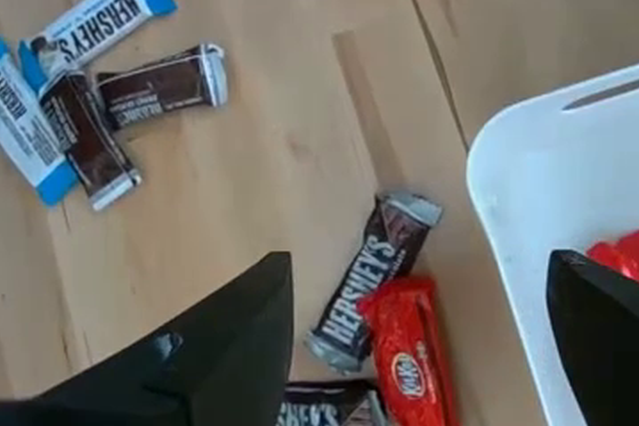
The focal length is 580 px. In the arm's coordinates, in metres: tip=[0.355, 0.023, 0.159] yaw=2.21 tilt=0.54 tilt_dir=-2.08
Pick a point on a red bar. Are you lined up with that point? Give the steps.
Red bar: pixel (420, 375)
Where the gripper would land: (487, 268)
Offset right in the image: about -0.027 m
Offset up in the image: about -0.043 m
Image right, in the arm's axes = (cos(yaw), sin(yaw)) = (cos(2.21), sin(2.21)) = (-0.597, 0.803)
Image up, in the arm's axes = (-sin(yaw), cos(yaw)) = (-0.803, -0.597)
Move = offset right * image right + offset up * image up = -0.027 * (-0.597, 0.803) + (-0.043) * (-0.803, -0.597) = (0.051, 0.004) m
New position = tip + move = (0.355, 0.023) + (0.051, 0.004) = (0.406, 0.027) m
Distance to move = sqrt(0.051^2 + 0.004^2) = 0.051 m
Lined up (within 0.02 m)? 0.051 >= 0.02, so no
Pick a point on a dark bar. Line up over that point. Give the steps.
Dark bar: pixel (371, 280)
Where the gripper would land: (487, 268)
Offset right in the image: about -0.051 m
Offset up in the image: about -0.005 m
Image right, in the arm's axes = (cos(yaw), sin(yaw)) = (cos(2.21), sin(2.21)) = (-0.597, 0.803)
Image up, in the arm's axes = (-sin(yaw), cos(yaw)) = (-0.803, -0.597)
Move = offset right * image right + offset up * image up = -0.051 * (-0.597, 0.803) + (-0.005) * (-0.803, -0.597) = (0.034, -0.038) m
New position = tip + move = (0.355, 0.023) + (0.034, -0.038) = (0.389, -0.015) m
Distance to move = sqrt(0.034^2 + (-0.038)^2) = 0.051 m
Lined up to begin with (within 0.02 m)? 0.051 >= 0.02, so no
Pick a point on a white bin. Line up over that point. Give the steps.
White bin: pixel (527, 170)
Where the gripper would land: (487, 268)
Offset right in the image: about 0.018 m
Offset up in the image: about 0.045 m
Image right, in the arm's axes = (cos(yaw), sin(yaw)) = (cos(2.21), sin(2.21)) = (-0.597, 0.803)
Image up, in the arm's axes = (-sin(yaw), cos(yaw)) = (-0.803, -0.597)
Move = offset right * image right + offset up * image up = 0.018 * (-0.597, 0.803) + 0.045 * (-0.803, -0.597) = (-0.047, -0.012) m
New position = tip + move = (0.355, 0.023) + (-0.047, -0.012) = (0.308, 0.011) m
Distance to move = sqrt((-0.047)^2 + (-0.012)^2) = 0.049 m
Lined up to begin with (within 0.02 m)? 0.049 >= 0.02, so no
